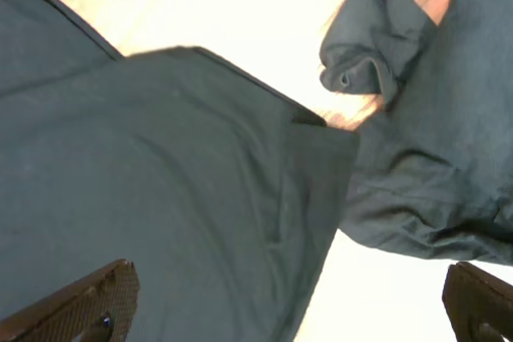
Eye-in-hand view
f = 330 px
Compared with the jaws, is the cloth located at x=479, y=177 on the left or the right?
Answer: right
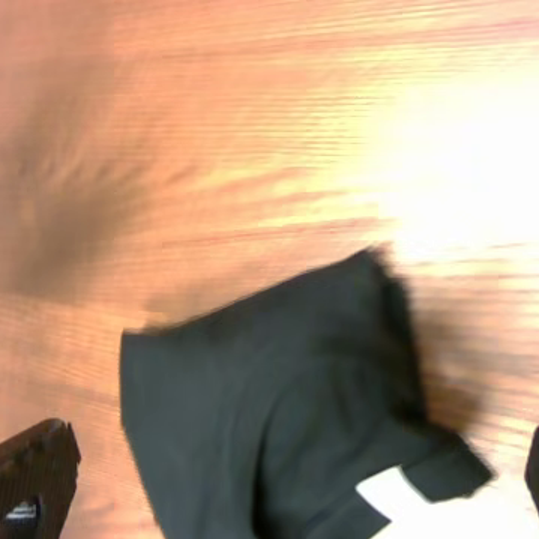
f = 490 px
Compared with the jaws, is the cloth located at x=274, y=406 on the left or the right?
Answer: left
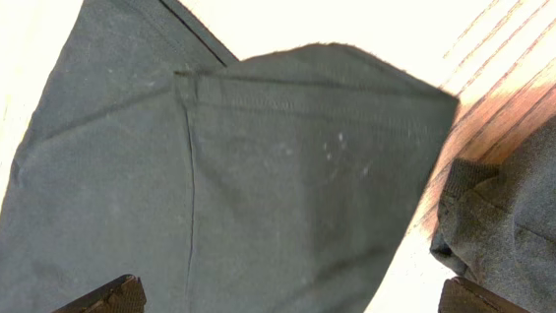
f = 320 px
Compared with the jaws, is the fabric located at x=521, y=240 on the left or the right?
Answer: right
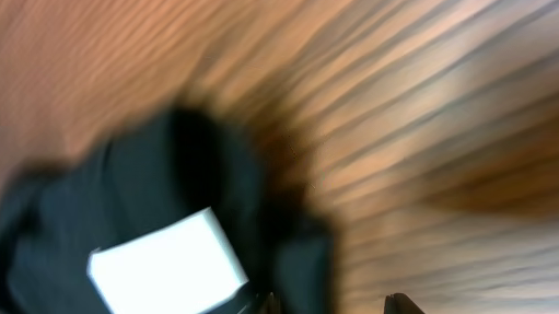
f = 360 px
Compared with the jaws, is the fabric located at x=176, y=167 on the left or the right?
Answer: left
